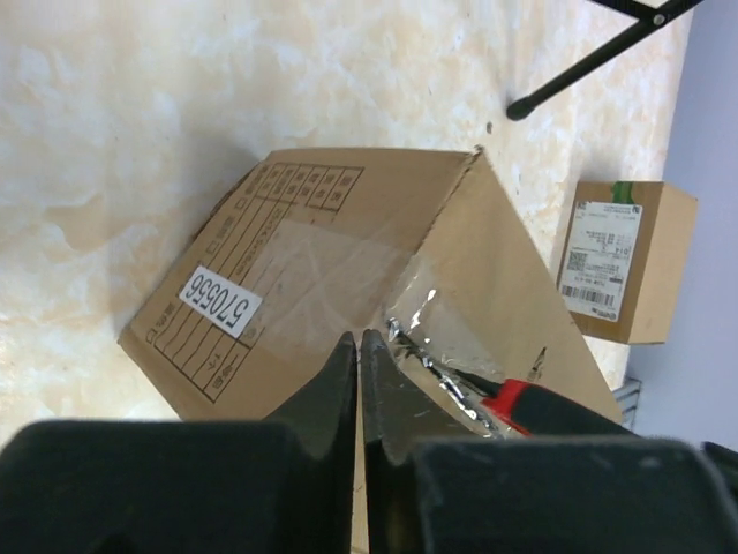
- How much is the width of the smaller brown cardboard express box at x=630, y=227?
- Probably around 0.136 meters.
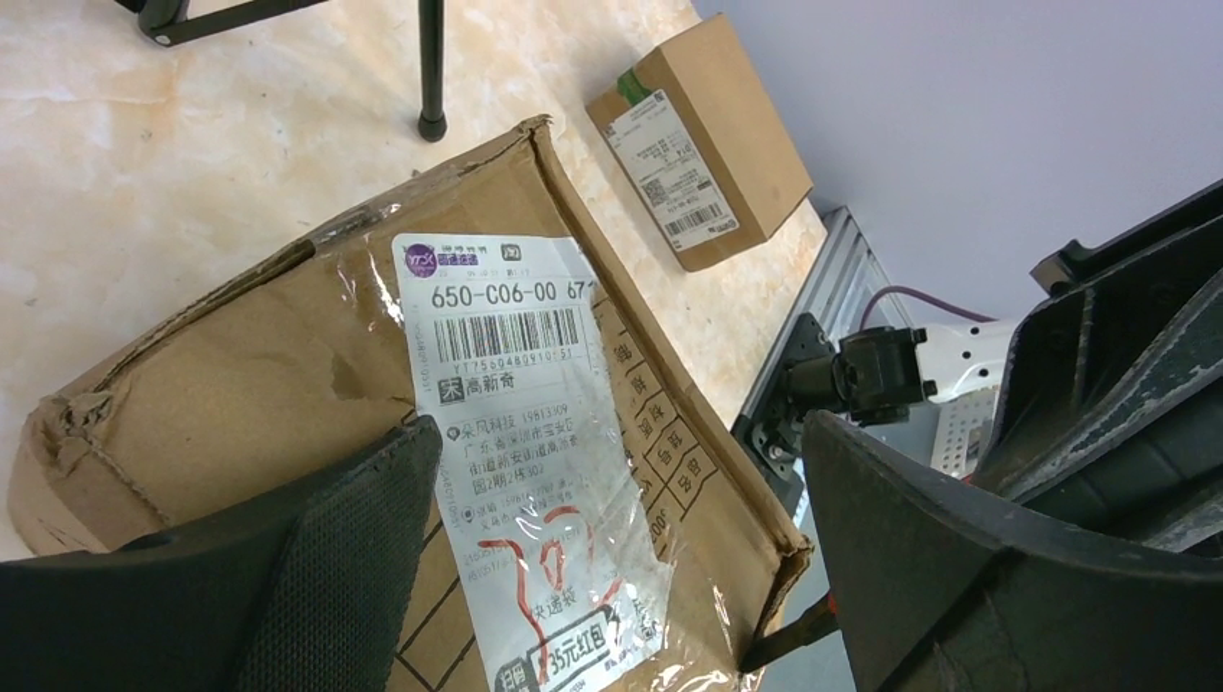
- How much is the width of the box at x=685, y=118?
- Probably around 0.143 meters.
